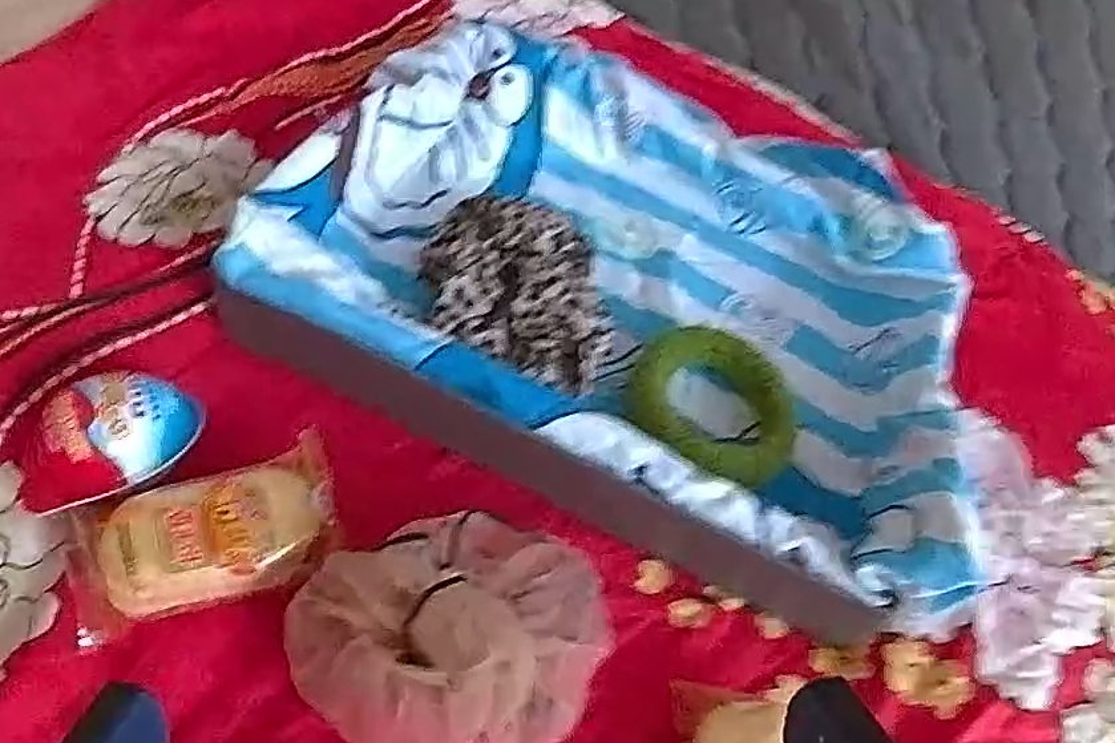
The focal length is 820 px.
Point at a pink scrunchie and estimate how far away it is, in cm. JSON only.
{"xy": [449, 647], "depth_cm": 23.2}
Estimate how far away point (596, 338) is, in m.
0.334
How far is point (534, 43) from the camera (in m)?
0.415
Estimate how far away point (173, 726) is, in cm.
25.0
